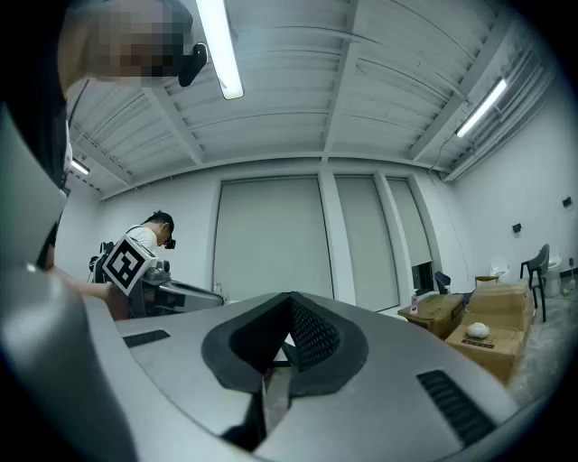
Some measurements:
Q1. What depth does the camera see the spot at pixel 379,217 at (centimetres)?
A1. 200.1 centimetres.

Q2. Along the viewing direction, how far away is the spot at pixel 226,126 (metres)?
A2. 1.516 metres.

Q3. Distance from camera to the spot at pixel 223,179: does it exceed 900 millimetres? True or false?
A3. True.

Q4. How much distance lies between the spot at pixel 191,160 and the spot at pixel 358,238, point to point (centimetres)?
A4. 300.5 centimetres.

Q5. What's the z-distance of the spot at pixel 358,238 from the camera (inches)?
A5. 74.3 inches.

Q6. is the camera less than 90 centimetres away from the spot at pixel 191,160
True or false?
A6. False.

